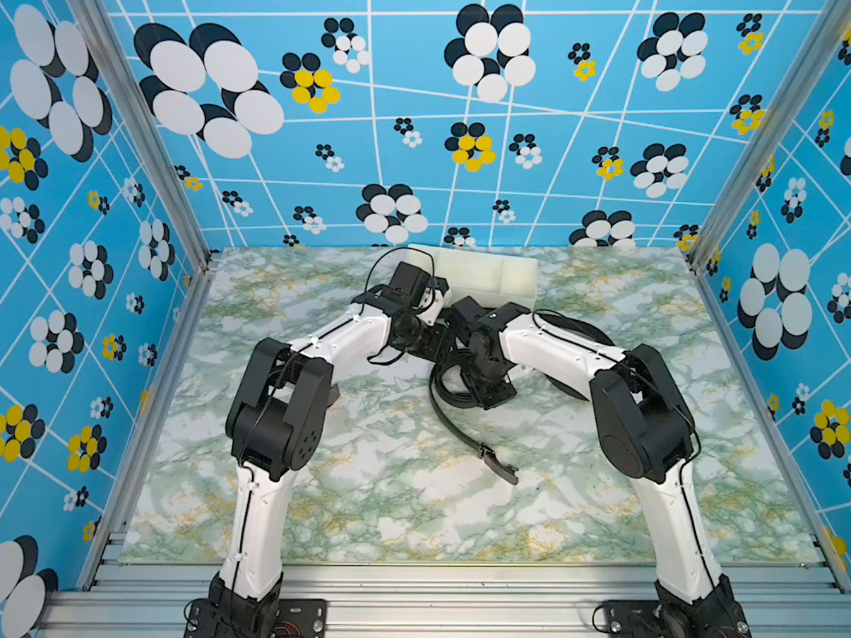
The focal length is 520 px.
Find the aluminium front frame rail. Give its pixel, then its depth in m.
(393, 635), 0.756 m
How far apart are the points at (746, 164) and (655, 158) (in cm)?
17.4
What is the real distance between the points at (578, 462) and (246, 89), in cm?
89.9
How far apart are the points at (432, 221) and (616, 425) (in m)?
0.74
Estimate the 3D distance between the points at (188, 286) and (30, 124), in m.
0.54
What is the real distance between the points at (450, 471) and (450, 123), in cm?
65.3
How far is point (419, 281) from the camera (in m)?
0.84
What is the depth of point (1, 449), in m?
0.69
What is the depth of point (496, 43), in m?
0.90
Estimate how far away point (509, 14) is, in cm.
86.2
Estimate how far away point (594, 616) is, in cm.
73.6
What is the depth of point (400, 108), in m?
0.98
